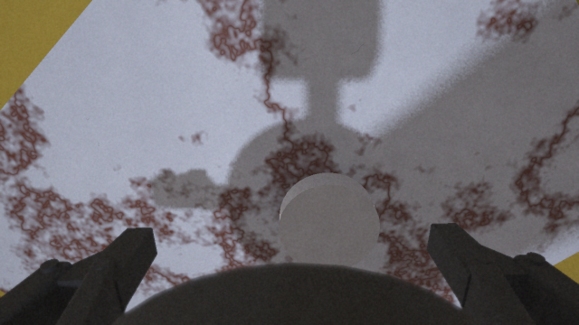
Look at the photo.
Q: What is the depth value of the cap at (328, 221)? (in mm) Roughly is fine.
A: approx. 192 millimetres
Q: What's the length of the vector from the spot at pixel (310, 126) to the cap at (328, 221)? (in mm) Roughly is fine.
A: approx. 56 millimetres
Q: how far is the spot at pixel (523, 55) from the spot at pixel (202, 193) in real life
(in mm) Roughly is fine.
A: approx. 196 millimetres
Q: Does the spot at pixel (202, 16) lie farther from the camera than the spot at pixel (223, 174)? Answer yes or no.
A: no
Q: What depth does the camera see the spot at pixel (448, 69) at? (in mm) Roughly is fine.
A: approx. 176 millimetres
